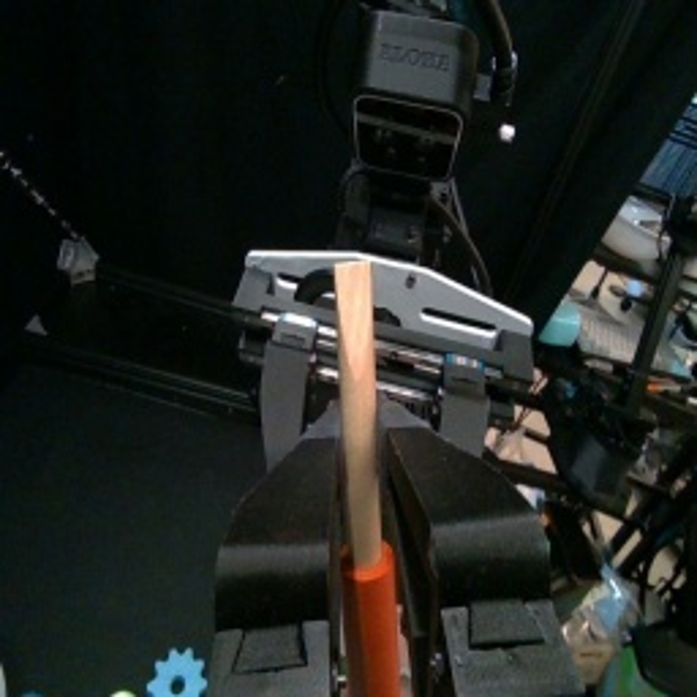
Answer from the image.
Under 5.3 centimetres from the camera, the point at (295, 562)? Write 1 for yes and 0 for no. 0
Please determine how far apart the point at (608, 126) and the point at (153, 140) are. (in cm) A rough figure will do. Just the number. 64
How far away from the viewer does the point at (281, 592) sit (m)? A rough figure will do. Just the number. 0.07
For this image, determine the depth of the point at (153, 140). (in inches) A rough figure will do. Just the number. 24
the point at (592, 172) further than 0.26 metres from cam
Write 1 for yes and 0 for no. 1
